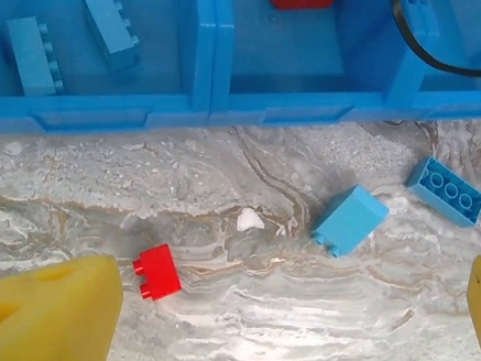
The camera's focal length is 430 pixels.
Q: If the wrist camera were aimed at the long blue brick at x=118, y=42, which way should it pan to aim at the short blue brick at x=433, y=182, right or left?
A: right
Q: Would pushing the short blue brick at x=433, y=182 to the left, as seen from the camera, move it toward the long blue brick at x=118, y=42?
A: yes
